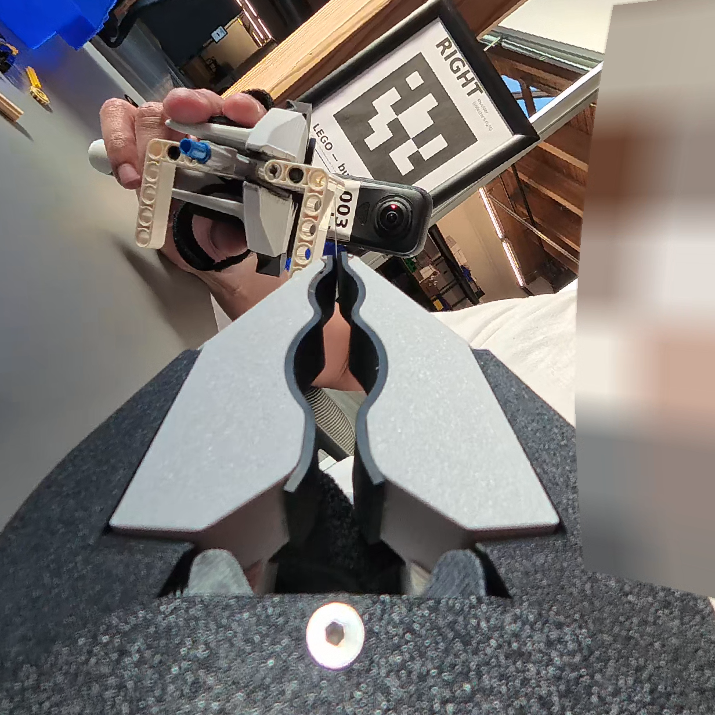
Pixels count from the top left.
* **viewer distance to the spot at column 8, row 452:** 5.3 in.
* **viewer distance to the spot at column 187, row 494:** 2.8 in.
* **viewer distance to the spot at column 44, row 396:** 6.2 in.
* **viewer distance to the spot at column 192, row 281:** 13.2 in.
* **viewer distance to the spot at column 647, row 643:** 2.3 in.
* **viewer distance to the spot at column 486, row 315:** 17.5 in.
